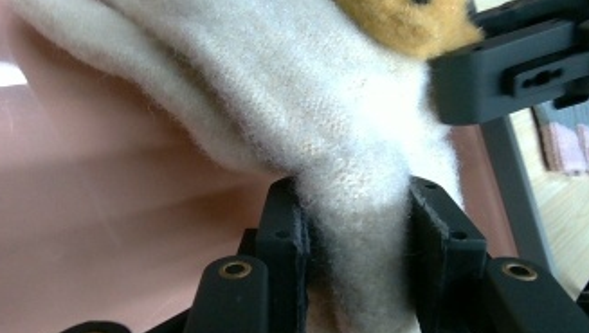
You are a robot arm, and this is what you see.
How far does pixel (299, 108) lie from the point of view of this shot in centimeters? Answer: 8.6 centimetres
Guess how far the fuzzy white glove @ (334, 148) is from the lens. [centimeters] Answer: 8.5 centimetres
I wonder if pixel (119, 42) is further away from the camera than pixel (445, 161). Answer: Nope
